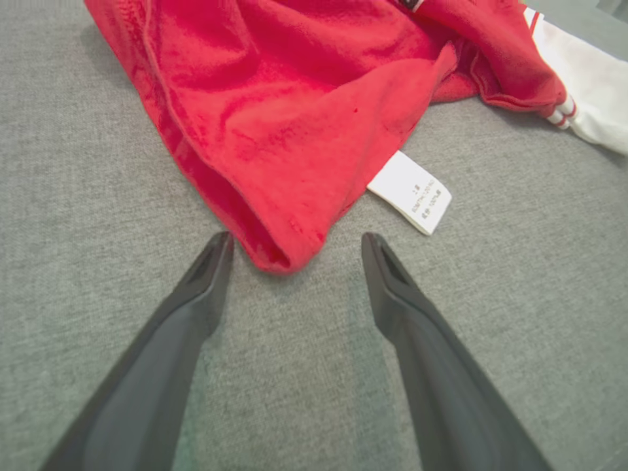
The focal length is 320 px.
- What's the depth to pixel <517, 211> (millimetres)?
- About 142 millimetres.
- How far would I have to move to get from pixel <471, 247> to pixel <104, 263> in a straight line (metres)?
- My estimate is 0.129 metres.
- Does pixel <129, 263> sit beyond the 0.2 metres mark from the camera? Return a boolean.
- false
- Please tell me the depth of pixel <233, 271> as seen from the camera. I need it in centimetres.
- It's roughly 10.2 centimetres from the lens.
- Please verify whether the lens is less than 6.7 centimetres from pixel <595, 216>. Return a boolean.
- false
